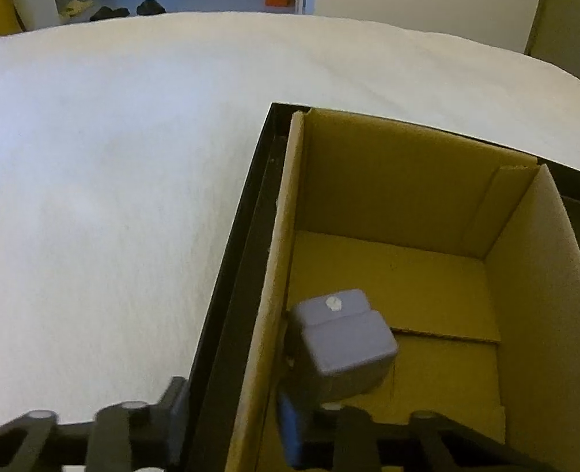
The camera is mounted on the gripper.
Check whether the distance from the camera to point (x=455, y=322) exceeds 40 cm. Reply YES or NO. NO
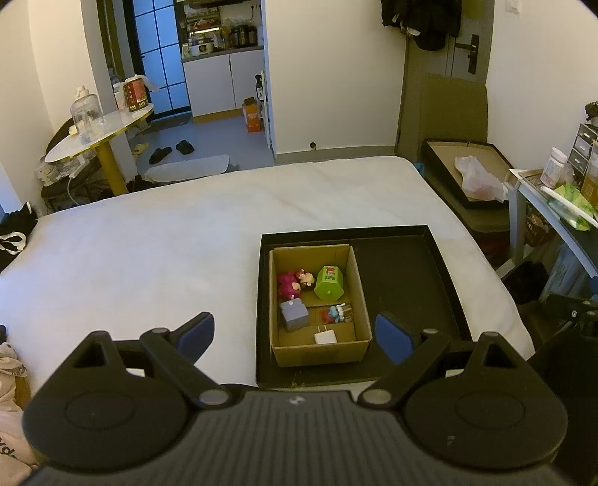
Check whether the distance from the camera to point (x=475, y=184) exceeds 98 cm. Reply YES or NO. NO
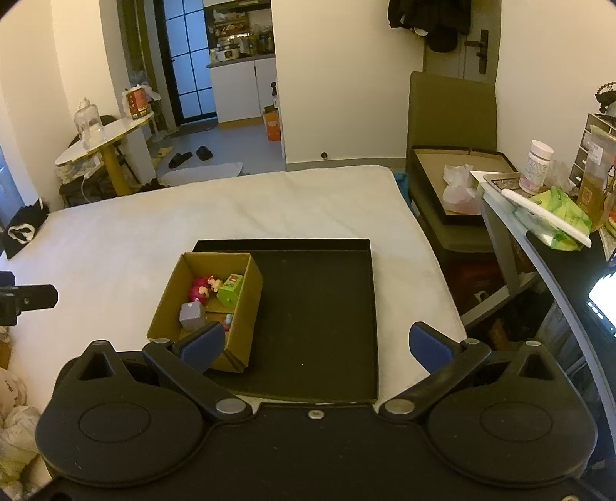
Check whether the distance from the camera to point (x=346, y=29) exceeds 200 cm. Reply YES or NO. NO
